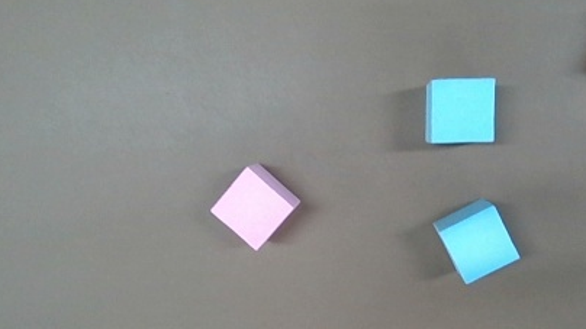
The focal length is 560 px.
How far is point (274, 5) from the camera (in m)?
0.579
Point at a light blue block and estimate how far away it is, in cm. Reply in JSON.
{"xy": [473, 232], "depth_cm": 55.6}
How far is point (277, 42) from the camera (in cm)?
58.6
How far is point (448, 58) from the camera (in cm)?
58.3
